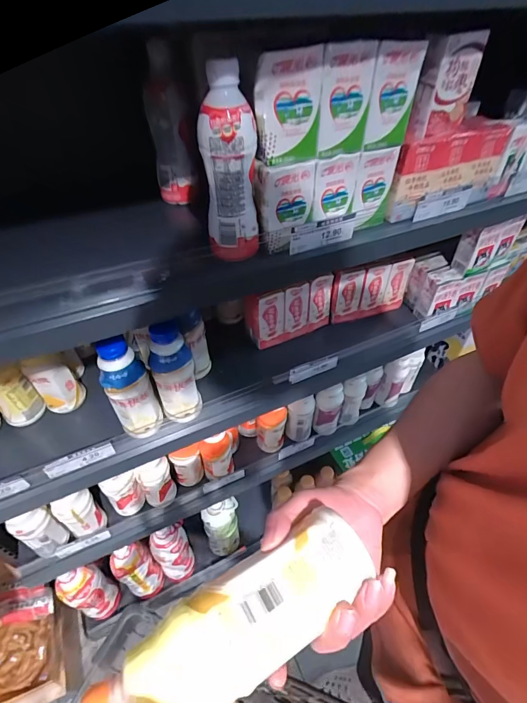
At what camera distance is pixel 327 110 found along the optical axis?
42.6cm

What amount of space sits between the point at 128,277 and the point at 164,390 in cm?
23.2

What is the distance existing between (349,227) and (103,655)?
2.250 ft

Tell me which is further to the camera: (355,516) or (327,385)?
(327,385)

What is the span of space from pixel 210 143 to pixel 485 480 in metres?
0.402

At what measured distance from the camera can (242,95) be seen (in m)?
0.377

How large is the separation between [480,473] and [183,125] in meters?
0.555

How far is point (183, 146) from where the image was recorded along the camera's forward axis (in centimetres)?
54.8

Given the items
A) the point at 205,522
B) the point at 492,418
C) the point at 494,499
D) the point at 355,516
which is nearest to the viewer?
the point at 494,499

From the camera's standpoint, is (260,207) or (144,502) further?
(144,502)

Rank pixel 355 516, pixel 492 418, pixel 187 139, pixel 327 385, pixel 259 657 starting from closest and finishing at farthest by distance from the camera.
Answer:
pixel 259 657
pixel 355 516
pixel 492 418
pixel 187 139
pixel 327 385

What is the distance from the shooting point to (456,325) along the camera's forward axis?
83.0 cm

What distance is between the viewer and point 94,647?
1027 mm

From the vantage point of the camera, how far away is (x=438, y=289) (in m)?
0.758

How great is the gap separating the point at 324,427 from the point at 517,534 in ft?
2.321

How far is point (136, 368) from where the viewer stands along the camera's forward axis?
21.48 inches

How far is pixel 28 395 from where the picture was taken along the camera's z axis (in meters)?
0.627

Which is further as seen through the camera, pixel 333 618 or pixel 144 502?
pixel 144 502

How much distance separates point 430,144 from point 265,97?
0.250m

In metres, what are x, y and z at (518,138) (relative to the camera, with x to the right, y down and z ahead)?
(0.391, -0.326, 0.571)

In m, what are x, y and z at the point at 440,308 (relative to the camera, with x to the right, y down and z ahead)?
(0.381, -0.093, 0.802)

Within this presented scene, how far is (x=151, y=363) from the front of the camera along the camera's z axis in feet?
1.809

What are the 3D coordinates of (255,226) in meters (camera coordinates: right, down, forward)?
(-0.010, -0.155, 0.464)
